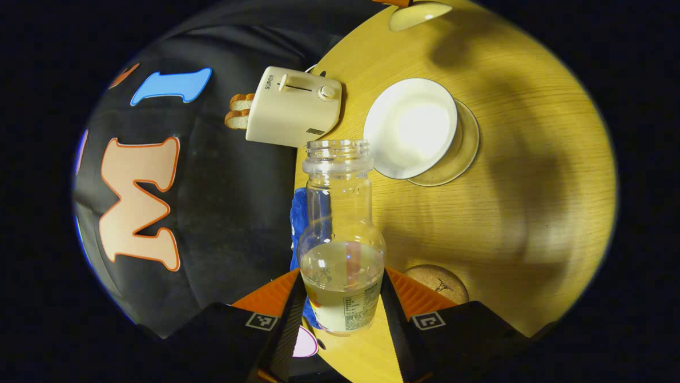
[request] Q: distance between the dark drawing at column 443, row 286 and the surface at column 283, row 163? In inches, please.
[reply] 19.1 in
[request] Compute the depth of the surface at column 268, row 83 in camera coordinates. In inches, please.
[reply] 8.8 in
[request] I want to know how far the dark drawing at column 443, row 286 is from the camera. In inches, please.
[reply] 4.6 in
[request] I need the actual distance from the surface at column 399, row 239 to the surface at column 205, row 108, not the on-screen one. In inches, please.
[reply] 21.5 in
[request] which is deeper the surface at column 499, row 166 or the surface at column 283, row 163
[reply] the surface at column 283, row 163
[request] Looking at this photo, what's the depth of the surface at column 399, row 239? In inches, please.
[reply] 6.8 in
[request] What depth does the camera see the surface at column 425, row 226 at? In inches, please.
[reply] 5.9 in
